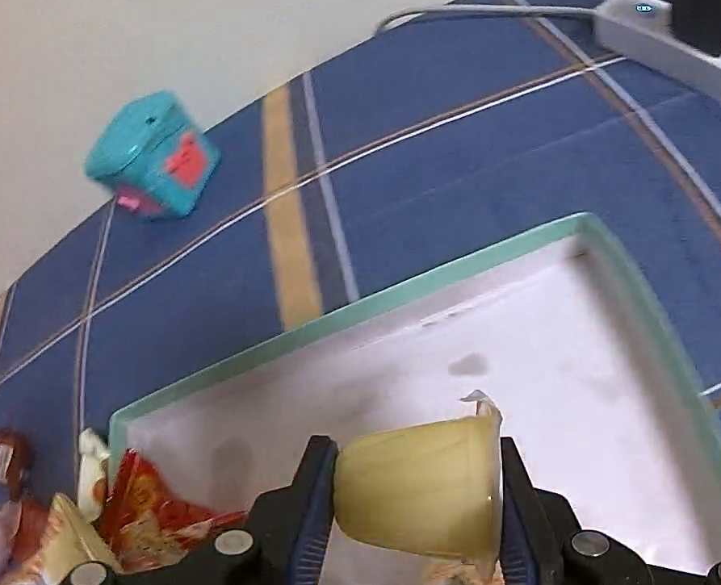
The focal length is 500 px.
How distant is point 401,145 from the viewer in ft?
1.058

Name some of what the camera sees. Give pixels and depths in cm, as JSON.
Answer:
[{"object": "pale yellow jelly cup", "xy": [424, 492], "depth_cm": 9.9}]

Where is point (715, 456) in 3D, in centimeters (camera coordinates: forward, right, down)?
(14.3, 13.1, 6.0)

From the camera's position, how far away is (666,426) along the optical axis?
0.567 ft

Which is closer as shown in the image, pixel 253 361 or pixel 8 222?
pixel 253 361

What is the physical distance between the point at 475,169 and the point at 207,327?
0.198 m

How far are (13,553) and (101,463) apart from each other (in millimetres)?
166

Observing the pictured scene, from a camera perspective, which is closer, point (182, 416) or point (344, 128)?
point (182, 416)

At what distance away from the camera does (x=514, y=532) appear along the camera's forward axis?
3.25 inches

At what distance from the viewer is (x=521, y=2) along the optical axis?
1.193 feet

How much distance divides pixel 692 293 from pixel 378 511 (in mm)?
186

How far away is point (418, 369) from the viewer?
0.239 meters

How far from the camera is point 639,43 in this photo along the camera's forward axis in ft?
0.876

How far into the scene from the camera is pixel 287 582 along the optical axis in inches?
2.78

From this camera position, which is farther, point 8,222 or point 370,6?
point 8,222

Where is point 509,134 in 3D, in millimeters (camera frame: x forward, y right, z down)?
(290, 91, -100)

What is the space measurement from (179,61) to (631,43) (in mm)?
378

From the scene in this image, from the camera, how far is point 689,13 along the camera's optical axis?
214mm
